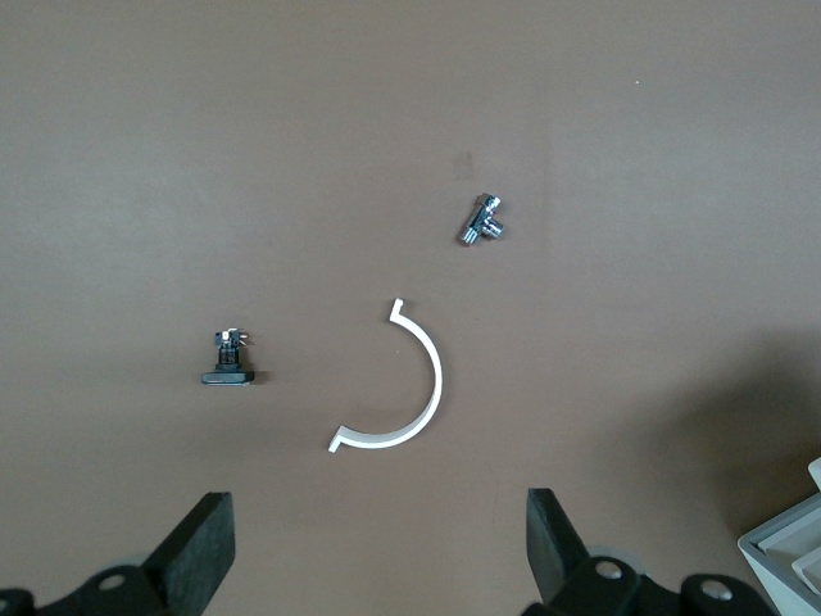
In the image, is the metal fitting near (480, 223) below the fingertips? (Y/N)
N
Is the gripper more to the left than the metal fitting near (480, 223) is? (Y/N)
Y
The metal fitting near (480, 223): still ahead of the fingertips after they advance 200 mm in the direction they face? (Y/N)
Y
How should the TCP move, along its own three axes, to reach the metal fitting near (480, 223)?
right by 83 mm / up by 127 mm / forward by 402 mm
